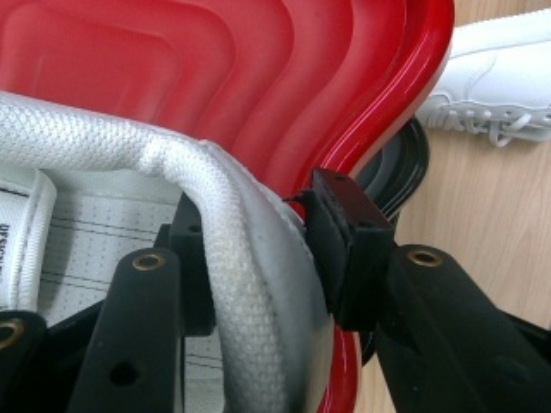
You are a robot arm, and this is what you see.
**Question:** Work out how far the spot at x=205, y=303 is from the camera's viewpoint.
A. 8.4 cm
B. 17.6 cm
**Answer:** A.

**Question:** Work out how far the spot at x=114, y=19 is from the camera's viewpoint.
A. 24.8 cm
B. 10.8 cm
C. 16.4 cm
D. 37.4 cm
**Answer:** C.

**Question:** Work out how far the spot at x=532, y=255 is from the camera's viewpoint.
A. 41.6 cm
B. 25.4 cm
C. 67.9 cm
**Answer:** A.

